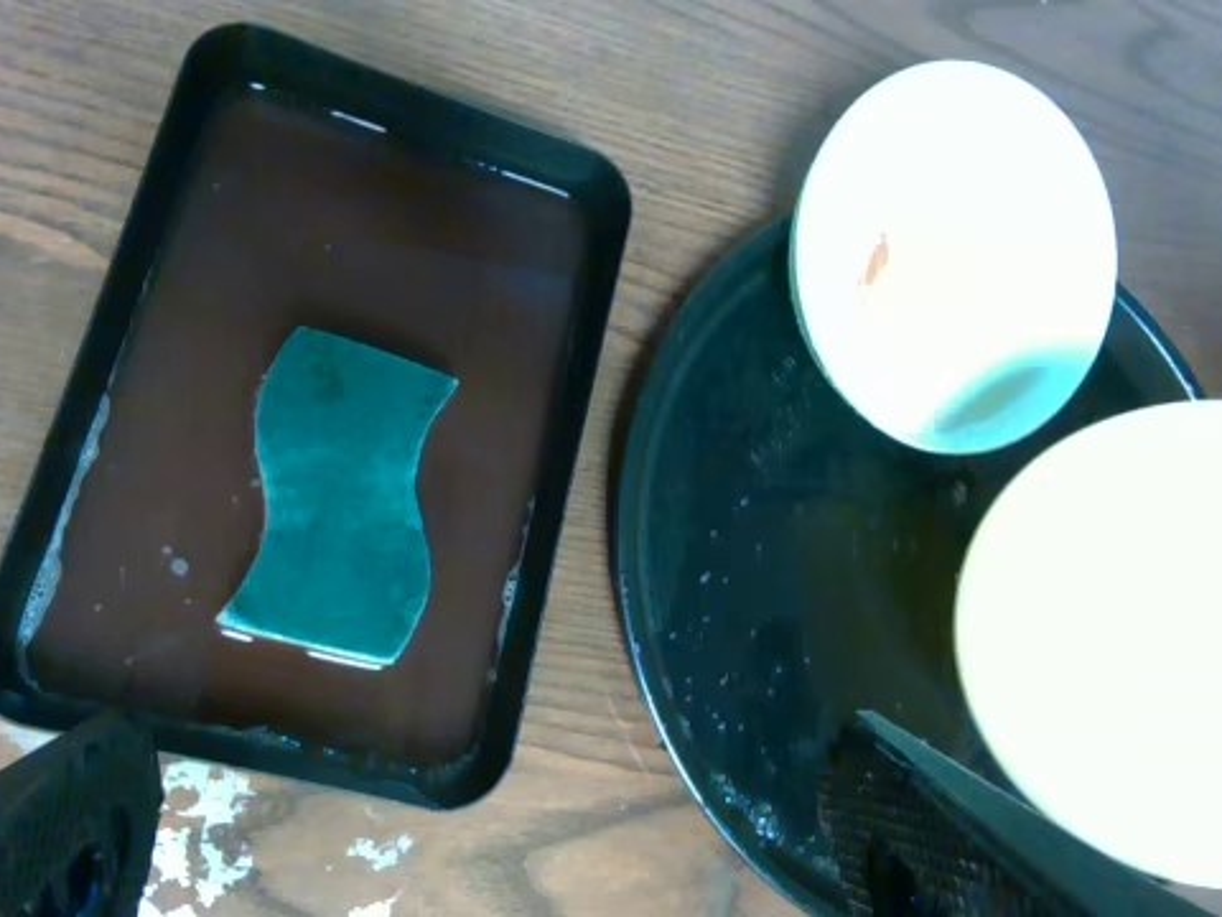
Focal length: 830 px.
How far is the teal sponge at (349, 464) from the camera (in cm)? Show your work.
True size ~ 12.2 cm
Endpoints: (314, 655), (371, 346)
Size in the image = sqrt((371 - 314)**2 + (655 - 346)**2) = 314 px
Depth = focal length * true size / size in the image = 830 * 12.2 / 314 = 32.2 cm
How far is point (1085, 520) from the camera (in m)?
0.34
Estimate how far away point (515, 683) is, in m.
0.32
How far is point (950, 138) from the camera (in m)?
0.41
